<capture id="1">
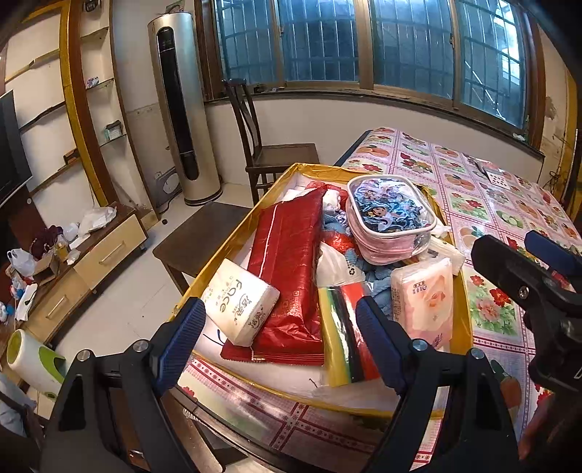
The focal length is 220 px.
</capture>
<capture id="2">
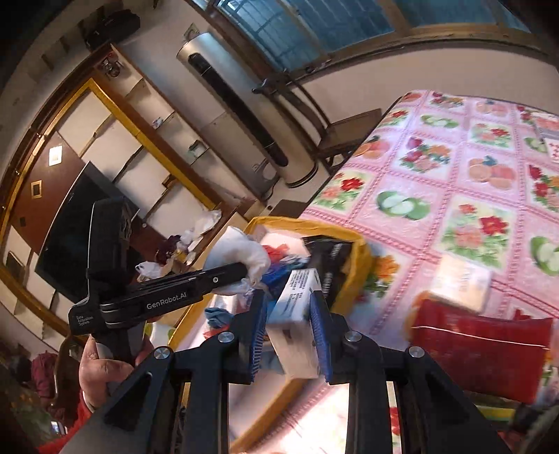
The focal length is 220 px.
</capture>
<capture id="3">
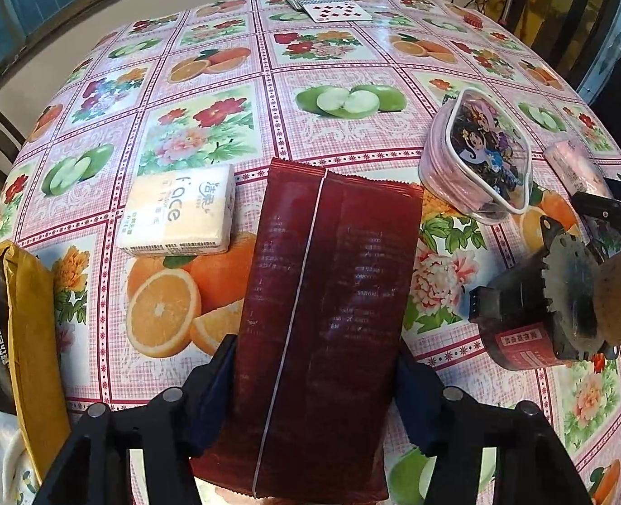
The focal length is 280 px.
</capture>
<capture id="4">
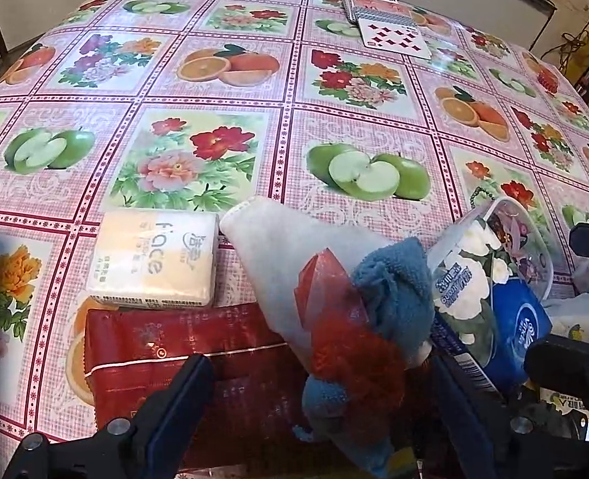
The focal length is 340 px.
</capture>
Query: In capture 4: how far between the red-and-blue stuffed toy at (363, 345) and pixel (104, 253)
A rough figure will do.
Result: 130 mm
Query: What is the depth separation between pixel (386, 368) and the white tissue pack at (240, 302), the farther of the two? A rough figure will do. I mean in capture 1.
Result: 78 mm
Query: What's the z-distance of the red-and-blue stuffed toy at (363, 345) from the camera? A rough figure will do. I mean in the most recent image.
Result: 99 mm
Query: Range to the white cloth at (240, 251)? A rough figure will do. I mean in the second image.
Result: 231 mm
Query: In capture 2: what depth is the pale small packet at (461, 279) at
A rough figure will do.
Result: 160 mm
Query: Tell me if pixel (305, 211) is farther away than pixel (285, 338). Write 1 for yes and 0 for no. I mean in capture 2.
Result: 1
